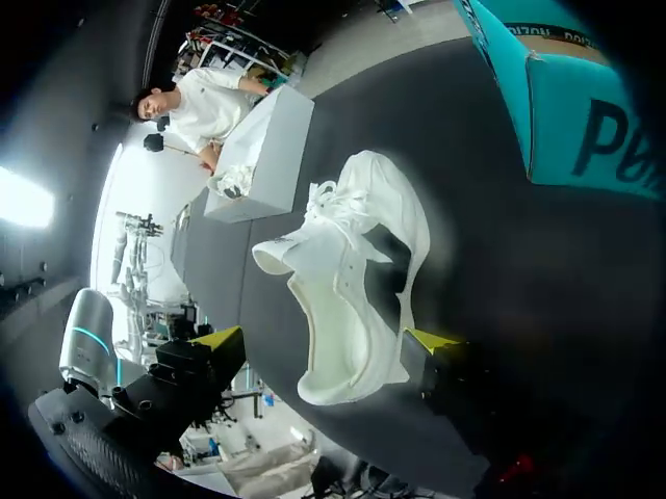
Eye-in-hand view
[request] Nearer to camera: the spot at x=353, y=254, or the spot at x=283, y=412?
[reply] spot at x=353, y=254
[request] From this vantage point, how far off is the spot at x=460, y=317 in inches? Just the number.
[reply] 7.4
[request] From the camera's point of view, is the spot at x=154, y=295 more than 81 in away? (yes/no)
[reply] Yes.
[request] If I'm looking through this camera, how far away is the spot at x=352, y=231 in inches? Just the number.
[reply] 7.6
[request] For this image, determine the depth of the spot at x=252, y=166. (Unit: inches) Just the number.
[reply] 18.5
